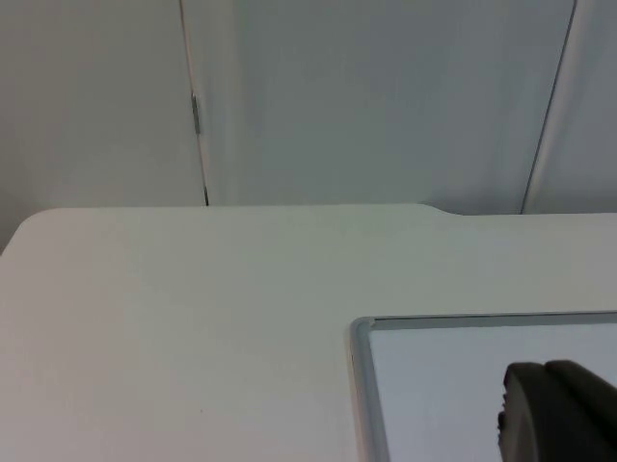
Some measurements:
Query: 0.37 m: is pixel (5, 94) farther than that from the camera? True or false?
Result: True.
Query: Which of these is closer to the viewer: pixel (203, 342) or pixel (348, 203)? Answer in a sentence.
Result: Of pixel (203, 342) and pixel (348, 203), the shallower in depth is pixel (203, 342).
Query: Guess how far pixel (329, 402) is from the lens. Answer in a sentence.
Result: From the look of it, pixel (329, 402) is 0.486 m from the camera.
Query: Check whether the distance from the camera to pixel (180, 344) exceeds 1 m. True or false?
Result: False.
Query: does the camera sit more than 1.2 m from pixel (229, 216)
True or false?
Result: False.
Query: What's the depth of pixel (21, 65) in this frame? Answer in a sentence.
Result: The estimated depth of pixel (21, 65) from the camera is 0.630 m.
